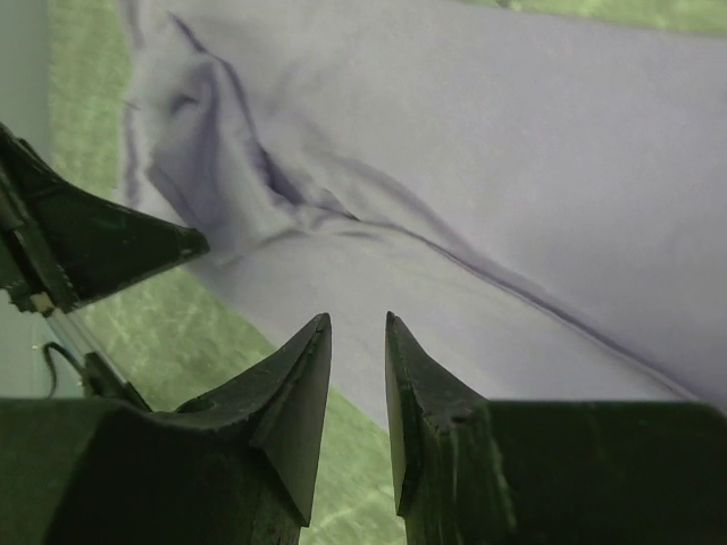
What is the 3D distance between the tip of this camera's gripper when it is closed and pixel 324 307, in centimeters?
12.5

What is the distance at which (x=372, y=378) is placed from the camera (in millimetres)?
260

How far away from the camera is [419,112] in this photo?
8.37 inches

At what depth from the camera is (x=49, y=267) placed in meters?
0.229

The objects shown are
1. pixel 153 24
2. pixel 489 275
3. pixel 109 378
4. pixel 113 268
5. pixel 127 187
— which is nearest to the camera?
pixel 489 275

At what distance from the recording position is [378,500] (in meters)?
0.274

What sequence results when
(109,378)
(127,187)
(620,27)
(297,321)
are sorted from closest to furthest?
(620,27) → (297,321) → (127,187) → (109,378)

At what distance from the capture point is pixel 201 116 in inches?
11.42

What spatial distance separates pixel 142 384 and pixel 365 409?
0.307m

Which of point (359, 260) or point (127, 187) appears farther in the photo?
point (127, 187)

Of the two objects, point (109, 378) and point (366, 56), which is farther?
point (109, 378)

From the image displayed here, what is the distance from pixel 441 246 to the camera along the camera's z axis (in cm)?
21.7

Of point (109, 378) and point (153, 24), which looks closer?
point (153, 24)

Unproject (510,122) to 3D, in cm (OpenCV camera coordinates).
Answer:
(5.8, -6.3, 18.8)

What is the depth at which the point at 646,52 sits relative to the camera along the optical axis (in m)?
0.156

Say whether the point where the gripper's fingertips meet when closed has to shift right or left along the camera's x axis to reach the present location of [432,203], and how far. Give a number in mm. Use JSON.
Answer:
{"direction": "right", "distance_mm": 34}

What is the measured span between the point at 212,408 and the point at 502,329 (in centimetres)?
15.7

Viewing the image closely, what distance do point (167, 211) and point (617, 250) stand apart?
0.332 m

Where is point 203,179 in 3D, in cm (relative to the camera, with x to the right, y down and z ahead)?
(-11.4, -6.1, 30.2)

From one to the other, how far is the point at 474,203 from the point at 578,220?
45 millimetres

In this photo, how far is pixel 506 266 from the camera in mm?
199

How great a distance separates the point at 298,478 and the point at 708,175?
0.528 ft

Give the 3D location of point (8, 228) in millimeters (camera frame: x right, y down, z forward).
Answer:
(-183, -21, 221)

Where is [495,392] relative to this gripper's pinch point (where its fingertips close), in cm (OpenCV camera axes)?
(6.4, 4.0, 6.3)

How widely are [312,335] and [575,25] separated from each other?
15.2 centimetres

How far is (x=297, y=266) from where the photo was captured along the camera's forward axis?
28.0 cm

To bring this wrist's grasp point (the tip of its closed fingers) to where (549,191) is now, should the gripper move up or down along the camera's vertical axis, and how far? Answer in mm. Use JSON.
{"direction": "up", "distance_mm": 51}
